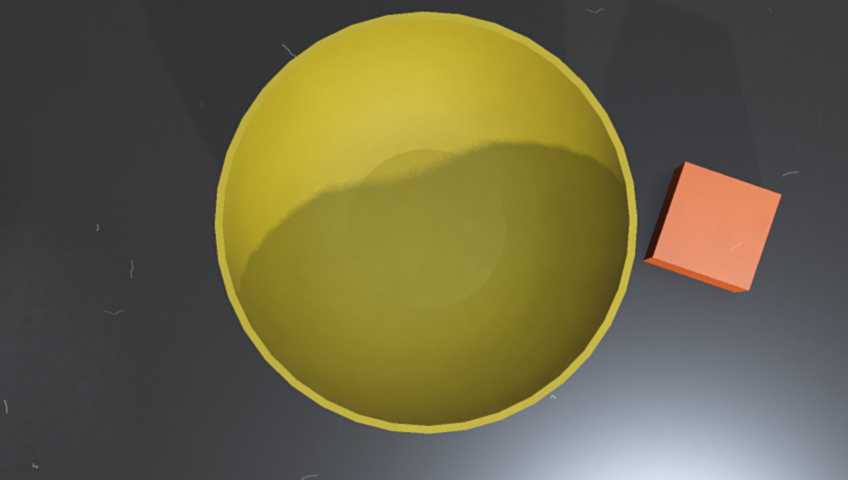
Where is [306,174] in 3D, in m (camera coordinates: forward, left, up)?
(0.951, 0.049, 0.028)

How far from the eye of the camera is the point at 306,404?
0.96m

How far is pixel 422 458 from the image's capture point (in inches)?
37.79

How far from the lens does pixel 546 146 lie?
0.95m

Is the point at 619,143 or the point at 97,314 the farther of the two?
the point at 97,314

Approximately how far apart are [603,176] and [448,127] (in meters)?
0.08

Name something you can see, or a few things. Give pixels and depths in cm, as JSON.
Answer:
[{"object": "bowl", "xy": [426, 222], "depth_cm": 96.0}]

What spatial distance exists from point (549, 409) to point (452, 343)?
51mm

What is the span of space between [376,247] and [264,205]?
5.4cm

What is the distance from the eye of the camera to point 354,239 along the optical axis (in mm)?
960

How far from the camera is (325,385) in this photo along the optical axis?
0.92m

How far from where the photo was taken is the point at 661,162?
96.5 centimetres

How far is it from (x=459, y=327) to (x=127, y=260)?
0.474ft

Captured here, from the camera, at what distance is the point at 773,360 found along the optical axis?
961 millimetres

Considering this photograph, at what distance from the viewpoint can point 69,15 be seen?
0.97m

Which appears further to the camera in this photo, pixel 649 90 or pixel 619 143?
pixel 649 90

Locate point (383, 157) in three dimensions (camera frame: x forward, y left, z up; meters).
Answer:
(0.961, 0.017, 0.035)
